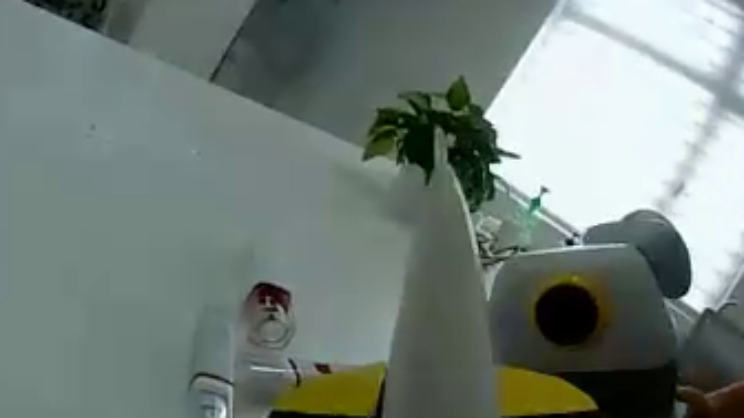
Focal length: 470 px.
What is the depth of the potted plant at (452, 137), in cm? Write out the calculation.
Physical size ≈ 33.8 cm
Edges: (389, 107), (501, 160)
Apparent size = √((501 - 389)² + (160 - 107)²) = 124 px
Distance from the camera = focal length · physical size / apparent size = 470 · 33.8 / 124 = 128.1 cm
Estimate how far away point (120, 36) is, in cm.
231.0
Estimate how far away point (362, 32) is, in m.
3.26
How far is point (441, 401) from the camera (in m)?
0.07
